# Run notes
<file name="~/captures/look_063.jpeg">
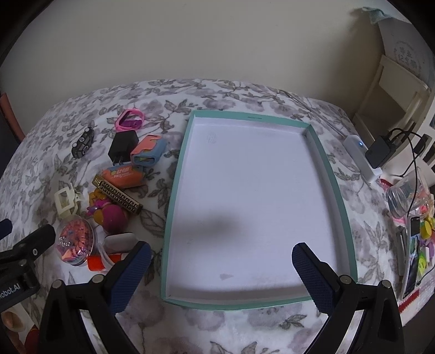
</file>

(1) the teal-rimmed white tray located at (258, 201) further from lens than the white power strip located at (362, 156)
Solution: No
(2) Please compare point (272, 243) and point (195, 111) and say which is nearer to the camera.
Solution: Point (272, 243)
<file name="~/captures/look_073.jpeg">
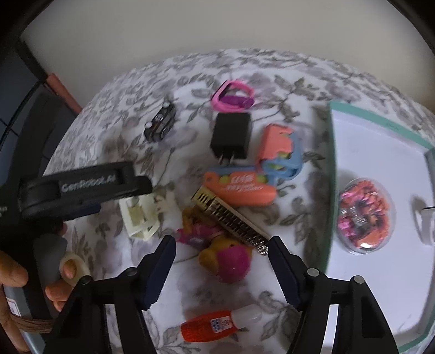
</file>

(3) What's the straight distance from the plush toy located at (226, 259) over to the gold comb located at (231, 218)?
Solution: 3 centimeters
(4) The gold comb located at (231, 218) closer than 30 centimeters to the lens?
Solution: Yes
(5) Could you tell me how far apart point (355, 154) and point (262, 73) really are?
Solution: 22 centimeters
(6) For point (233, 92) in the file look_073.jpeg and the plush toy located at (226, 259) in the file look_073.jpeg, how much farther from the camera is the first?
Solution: 14 centimeters
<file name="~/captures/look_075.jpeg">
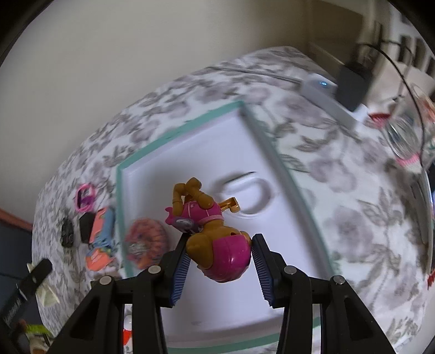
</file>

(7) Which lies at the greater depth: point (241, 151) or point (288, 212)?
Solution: Point (241, 151)
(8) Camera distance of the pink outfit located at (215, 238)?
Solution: 10 centimeters
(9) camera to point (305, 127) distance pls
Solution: 22 centimeters
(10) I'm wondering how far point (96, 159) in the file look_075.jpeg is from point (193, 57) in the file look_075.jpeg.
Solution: 35 centimeters
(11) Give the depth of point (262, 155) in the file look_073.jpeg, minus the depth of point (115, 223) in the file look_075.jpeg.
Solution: -10 centimeters
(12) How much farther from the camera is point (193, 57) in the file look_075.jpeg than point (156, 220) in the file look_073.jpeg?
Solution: 18 centimeters
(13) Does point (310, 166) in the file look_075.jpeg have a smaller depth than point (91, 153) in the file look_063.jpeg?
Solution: Yes
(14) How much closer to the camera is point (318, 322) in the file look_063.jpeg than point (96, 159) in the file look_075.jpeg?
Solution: 22 centimeters
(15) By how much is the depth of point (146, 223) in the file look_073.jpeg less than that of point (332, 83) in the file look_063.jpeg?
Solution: 24 centimeters
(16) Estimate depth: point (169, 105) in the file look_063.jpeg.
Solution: 36 centimeters
